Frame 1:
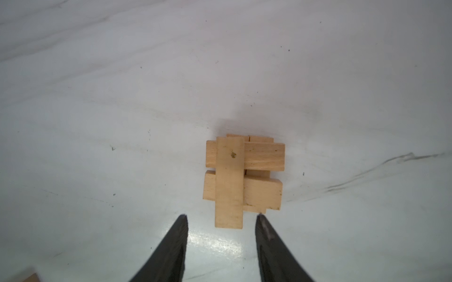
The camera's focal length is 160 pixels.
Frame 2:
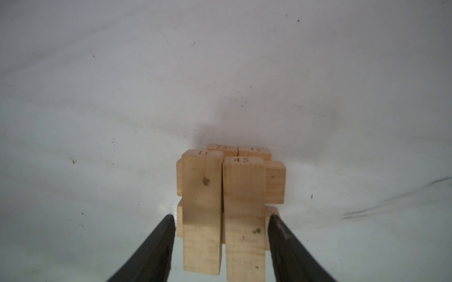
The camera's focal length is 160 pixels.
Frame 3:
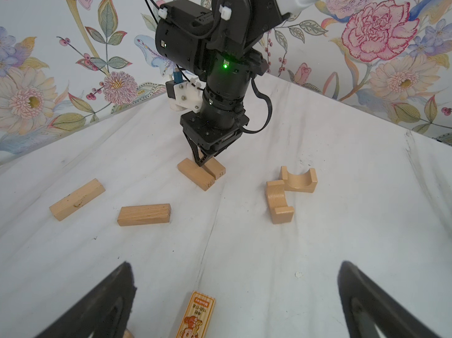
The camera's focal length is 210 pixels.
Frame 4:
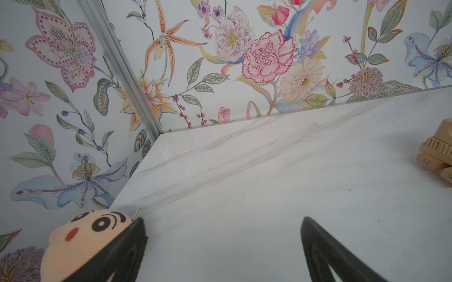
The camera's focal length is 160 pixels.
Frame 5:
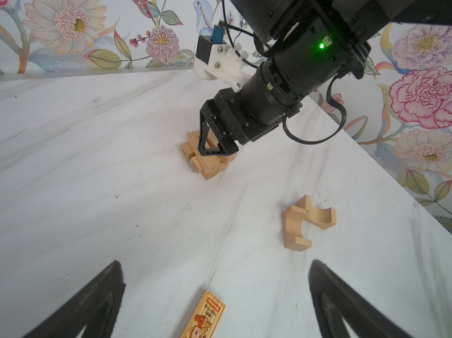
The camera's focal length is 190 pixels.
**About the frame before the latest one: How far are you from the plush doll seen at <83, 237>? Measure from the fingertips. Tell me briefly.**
Close to 0.236 m.

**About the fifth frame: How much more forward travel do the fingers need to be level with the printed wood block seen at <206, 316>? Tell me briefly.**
The printed wood block seen at <206, 316>: 0.061 m.

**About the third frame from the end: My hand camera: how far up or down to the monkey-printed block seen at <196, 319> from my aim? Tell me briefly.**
The monkey-printed block seen at <196, 319> is 0.171 m down.

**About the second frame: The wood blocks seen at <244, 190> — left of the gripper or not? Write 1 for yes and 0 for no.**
0

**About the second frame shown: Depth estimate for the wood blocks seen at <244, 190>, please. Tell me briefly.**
0.093 m, roughly.

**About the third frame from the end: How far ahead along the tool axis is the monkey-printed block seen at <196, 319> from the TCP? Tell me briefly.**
About 0.072 m, forward only.

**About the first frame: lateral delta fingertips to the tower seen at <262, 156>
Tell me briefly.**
About 0.042 m right, I think.

